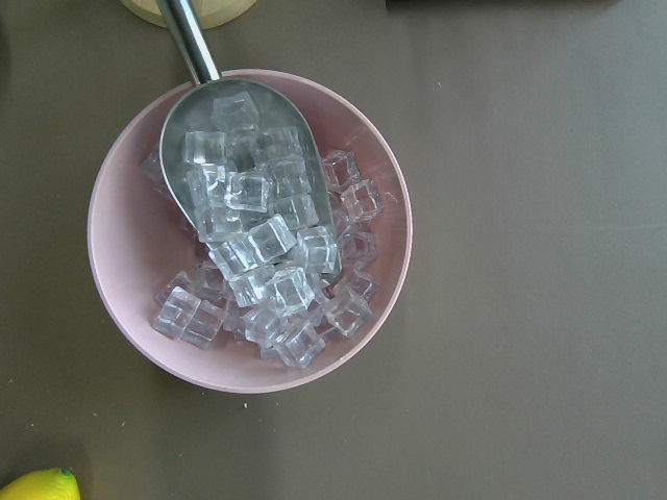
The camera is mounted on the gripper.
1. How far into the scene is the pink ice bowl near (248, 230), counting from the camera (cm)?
That's 30.6 cm.
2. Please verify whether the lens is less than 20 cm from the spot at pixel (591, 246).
No.
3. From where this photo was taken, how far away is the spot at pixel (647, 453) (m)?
The camera is 0.383 m from the spot at pixel (647, 453).
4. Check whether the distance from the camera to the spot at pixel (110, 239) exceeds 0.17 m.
Yes.
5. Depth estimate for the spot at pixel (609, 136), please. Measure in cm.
Somewhere near 39.7 cm.
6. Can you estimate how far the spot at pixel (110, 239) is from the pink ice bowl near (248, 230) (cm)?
roughly 8.9 cm
